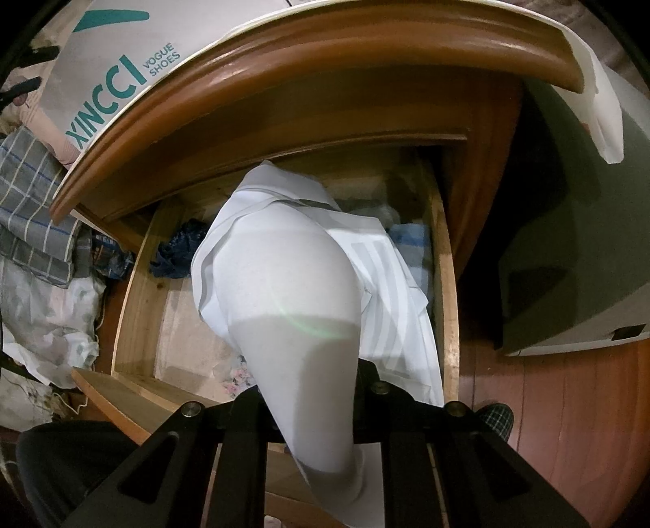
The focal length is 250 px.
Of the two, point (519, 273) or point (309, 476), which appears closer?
point (309, 476)

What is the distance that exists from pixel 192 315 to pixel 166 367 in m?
0.085

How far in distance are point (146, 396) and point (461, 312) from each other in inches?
19.96

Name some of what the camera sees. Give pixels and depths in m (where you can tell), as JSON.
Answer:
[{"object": "shoebox lid", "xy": [110, 77]}, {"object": "white garment", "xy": [284, 284]}, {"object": "open wooden drawer", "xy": [140, 280], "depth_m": 0.273}]

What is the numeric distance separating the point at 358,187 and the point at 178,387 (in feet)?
1.110

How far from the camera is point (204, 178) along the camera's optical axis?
159mm

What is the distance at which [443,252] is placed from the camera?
0.160 m

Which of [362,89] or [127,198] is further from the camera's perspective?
[127,198]

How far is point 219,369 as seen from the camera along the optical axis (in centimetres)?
24.9

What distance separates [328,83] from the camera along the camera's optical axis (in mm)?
89

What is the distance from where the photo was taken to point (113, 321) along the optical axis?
2.480 feet

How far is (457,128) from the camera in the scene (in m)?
0.104

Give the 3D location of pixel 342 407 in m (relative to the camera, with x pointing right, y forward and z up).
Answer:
(0.006, 0.072, -0.041)

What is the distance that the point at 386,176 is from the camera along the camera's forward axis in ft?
0.933

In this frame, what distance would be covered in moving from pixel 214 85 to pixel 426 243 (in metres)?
0.167

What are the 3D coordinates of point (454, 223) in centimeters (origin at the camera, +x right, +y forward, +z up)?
(10.8, 18.5, 4.4)

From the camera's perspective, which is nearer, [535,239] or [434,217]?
[434,217]

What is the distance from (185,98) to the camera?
72 mm
